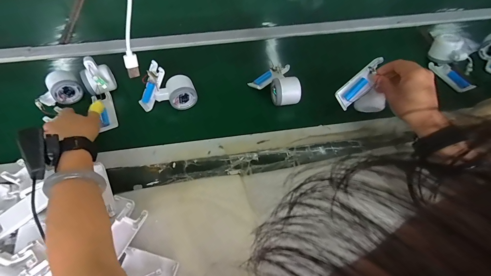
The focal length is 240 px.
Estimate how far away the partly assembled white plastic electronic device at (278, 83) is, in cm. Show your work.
Endpoints: (266, 71), (296, 103)
Actual size ≈ 9.9 cm
Apparent size = √((296 - 266)² + (103 - 71)²) = 44 px
Distance = focal length × actual size / apparent size = 240 × 9.9 / 44 = 54.0 cm
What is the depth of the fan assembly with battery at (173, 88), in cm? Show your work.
Endpoints: (138, 101), (197, 101)
Actual size ≈ 12.5 cm
Apparent size = 197 - 138 = 59 px
Distance = focal length × actual size / apparent size = 240 × 12.5 / 59 = 50.8 cm
